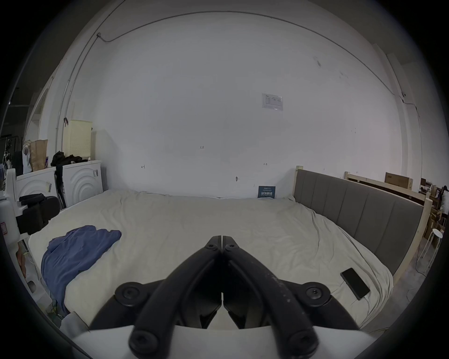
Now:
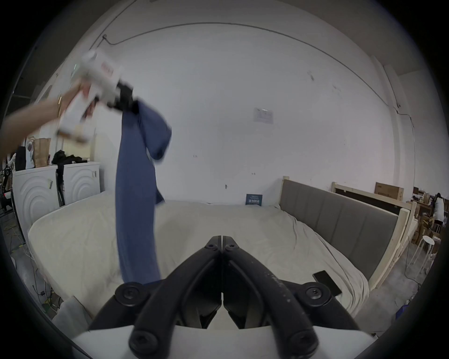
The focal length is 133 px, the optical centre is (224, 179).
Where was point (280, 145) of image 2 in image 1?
[292, 133]
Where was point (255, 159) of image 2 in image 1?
[266, 148]
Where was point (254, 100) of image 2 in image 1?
[261, 86]
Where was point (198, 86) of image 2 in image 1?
[201, 74]
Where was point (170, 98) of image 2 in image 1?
[172, 89]
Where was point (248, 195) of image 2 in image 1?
[260, 187]
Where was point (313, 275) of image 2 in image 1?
[341, 273]
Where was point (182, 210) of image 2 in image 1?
[190, 206]
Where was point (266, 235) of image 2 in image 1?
[286, 231]
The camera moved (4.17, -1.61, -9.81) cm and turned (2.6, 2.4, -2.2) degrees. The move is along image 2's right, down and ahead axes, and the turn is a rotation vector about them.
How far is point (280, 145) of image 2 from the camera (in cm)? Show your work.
Same point in image 1: (292, 133)
Lens distortion: too large to triangulate
Depth by eye ≈ 132.2 cm
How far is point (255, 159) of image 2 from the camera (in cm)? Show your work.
Same point in image 1: (266, 148)
Lens distortion: small
With the camera's turn undone = (266, 148) rotated by (-2.6, -2.4, 2.2) degrees = (261, 156)
Shift in x = 261 - 255 = 6 px, too small to triangulate
Depth by eye ≈ 133.1 cm
